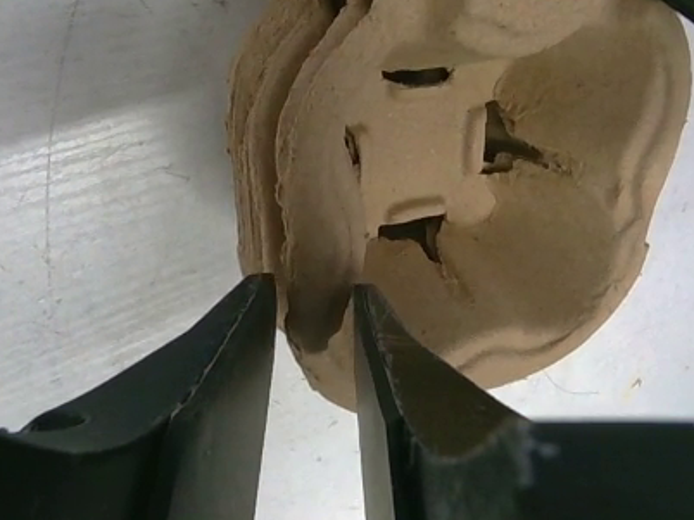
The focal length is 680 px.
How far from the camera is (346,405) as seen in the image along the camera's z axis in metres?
0.170

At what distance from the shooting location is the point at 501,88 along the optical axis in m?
0.186

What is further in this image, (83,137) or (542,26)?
(83,137)

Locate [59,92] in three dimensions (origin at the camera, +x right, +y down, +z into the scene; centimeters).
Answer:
(-7.8, -4.5, 18.0)

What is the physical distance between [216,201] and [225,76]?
0.134ft

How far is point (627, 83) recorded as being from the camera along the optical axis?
16.4 centimetres

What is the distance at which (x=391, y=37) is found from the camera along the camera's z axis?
12.6 centimetres

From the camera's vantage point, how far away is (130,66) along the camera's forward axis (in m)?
0.186

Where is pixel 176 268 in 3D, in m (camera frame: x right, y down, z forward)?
(-0.056, 0.003, 0.224)

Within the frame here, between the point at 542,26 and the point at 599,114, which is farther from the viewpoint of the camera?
the point at 599,114

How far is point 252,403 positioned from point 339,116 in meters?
0.056

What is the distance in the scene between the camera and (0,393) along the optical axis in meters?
0.216

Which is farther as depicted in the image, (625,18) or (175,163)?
(175,163)

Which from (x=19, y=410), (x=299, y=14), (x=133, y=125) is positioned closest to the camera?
(x=299, y=14)

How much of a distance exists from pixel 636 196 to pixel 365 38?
0.093 metres

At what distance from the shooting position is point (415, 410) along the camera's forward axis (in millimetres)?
80

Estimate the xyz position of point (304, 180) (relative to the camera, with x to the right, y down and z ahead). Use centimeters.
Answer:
(-0.9, -1.6, 13.6)

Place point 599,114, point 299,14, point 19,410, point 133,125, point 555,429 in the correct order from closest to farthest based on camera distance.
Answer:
1. point 555,429
2. point 299,14
3. point 599,114
4. point 133,125
5. point 19,410

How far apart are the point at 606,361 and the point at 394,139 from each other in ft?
0.840

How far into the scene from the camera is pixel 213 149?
21.0 centimetres

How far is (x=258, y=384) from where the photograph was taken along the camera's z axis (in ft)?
0.402

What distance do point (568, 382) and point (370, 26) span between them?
0.295m

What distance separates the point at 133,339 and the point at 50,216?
2.12 inches
